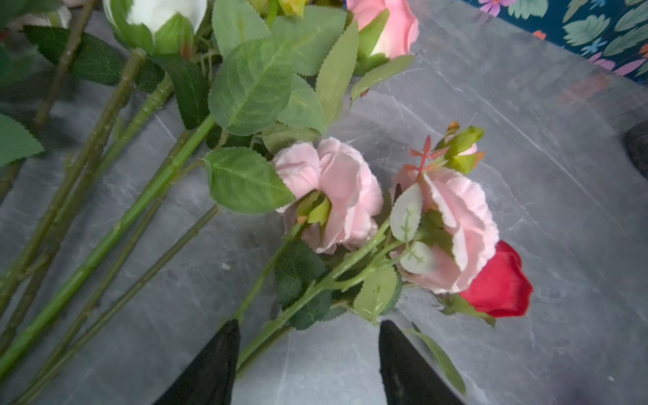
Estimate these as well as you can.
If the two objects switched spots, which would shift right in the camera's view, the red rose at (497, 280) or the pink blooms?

The pink blooms

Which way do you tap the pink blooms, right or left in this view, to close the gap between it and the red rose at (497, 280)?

Right

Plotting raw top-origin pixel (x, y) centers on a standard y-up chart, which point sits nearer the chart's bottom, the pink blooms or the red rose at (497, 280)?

The pink blooms

